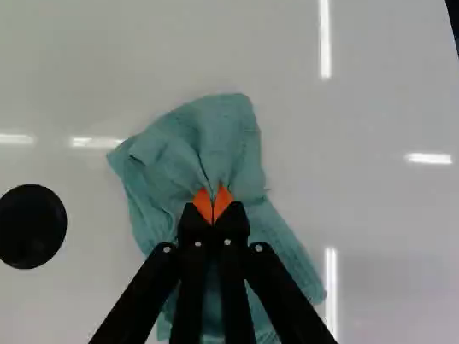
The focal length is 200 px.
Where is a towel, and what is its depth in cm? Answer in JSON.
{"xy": [220, 131], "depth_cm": 20.8}
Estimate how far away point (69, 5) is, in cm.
25.0
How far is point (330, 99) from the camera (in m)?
0.23
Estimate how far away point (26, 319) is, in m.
0.20
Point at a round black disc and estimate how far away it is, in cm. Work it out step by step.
Pixel: (28, 226)
Edges: (28, 184), (28, 269)
Size in pixels = 269 − 184 = 85 px
True size ≈ 9.0 cm
Depth = focal length × true size / size in pixels = 200 × 9.0 / 85 = 21.2 cm
